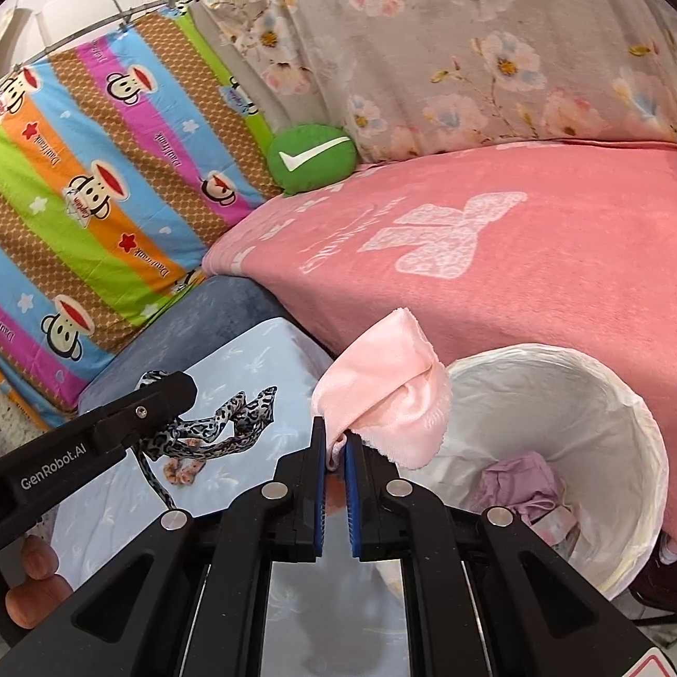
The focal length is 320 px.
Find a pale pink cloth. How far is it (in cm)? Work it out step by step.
Position in the image: (385, 389)
Edge pixels: (346, 349), (417, 468)
Apparent size = √((417 − 346)² + (468 − 349)²) = 139 px
Physical size ≈ 5.4 cm
Distance from the camera = focal length × physical size ÷ apparent size = 320 × 5.4 ÷ 139 = 12.4 cm
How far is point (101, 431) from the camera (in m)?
0.081
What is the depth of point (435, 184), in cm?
62.2
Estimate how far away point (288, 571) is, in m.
0.227
